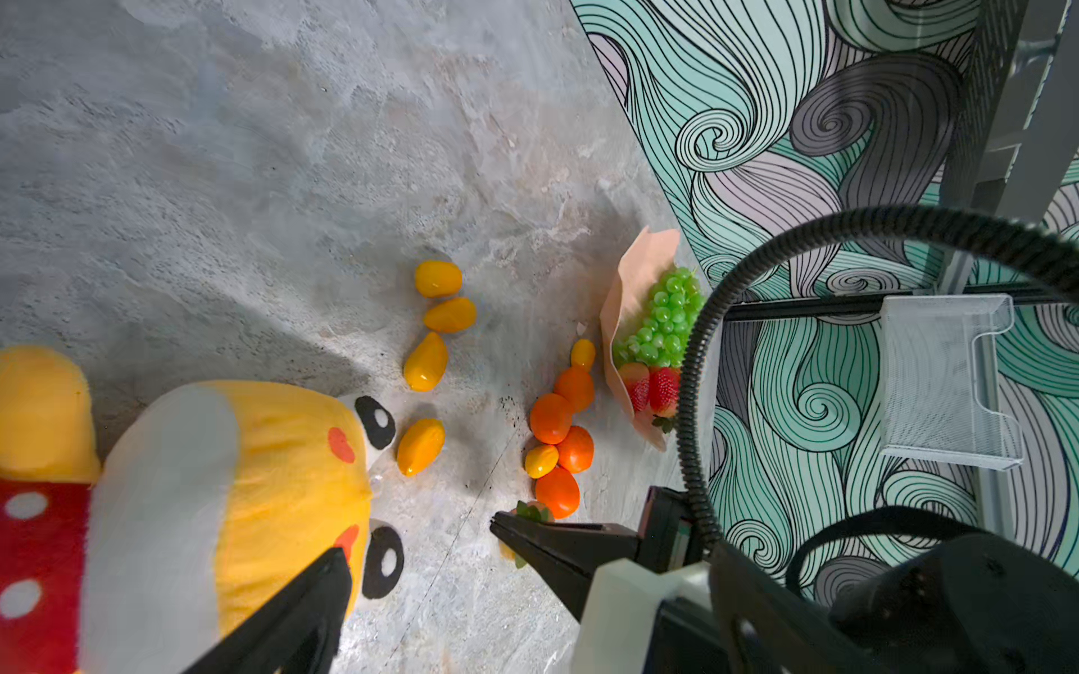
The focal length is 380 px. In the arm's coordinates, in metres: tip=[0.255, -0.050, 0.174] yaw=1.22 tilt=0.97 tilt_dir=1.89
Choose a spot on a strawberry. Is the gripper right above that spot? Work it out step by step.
Strawberry: at (635, 370)
Where the gripper would land: (355, 492)
Offset right in the picture ≈ 0.335 m
Offset up in the picture ≈ 0.047 m
Picture right, in the arm's axes = (cos(yaw), sin(yaw)) = (cos(1.22), sin(1.22)) = (0.344, 0.939)
Picture up, in the arm's axes = (-sin(yaw), cos(yaw)) = (-0.939, 0.344)
Move = offset right × picture right + offset up × picture up = 0.335 × (0.344, 0.939) + 0.047 × (-0.939, 0.344) = (0.071, 0.331) m
Goal = tip + move = (0.255, -0.050) + (0.071, 0.331) = (0.326, 0.281) m
Distance to move = √(0.071² + 0.331²) = 0.339 m
Lined up (within 0.02 m)? 0.339 ≥ 0.02, so no
